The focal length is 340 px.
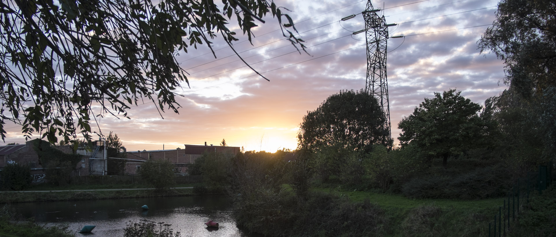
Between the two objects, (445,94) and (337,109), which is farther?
(337,109)

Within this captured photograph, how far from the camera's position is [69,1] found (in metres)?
3.63

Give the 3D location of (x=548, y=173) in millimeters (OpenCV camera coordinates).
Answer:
(12296, 2492, 15664)

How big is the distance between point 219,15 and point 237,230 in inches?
772

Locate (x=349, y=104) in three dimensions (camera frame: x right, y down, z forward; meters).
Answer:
(6.98, -1.39, 33.62)

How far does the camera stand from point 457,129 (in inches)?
819

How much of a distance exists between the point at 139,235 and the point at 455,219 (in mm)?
13685

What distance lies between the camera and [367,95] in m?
34.0

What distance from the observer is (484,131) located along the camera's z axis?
69.5ft

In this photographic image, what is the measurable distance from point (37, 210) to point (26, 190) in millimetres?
11765

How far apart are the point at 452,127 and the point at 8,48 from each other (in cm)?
2165

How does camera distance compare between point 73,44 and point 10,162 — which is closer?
point 73,44

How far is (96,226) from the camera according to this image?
77.4 ft

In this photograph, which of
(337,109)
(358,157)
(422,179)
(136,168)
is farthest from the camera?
(136,168)

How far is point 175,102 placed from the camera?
5.41 meters

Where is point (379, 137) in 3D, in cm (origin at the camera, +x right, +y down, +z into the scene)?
(1000, 185, 3388)

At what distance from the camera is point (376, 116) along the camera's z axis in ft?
112

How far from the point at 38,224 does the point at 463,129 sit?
26.5 m

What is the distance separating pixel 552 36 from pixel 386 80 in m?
16.2

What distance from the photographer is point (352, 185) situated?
2538cm

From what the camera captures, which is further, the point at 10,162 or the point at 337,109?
the point at 10,162

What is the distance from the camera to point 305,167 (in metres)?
22.8

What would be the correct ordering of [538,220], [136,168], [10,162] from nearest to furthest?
[538,220]
[10,162]
[136,168]
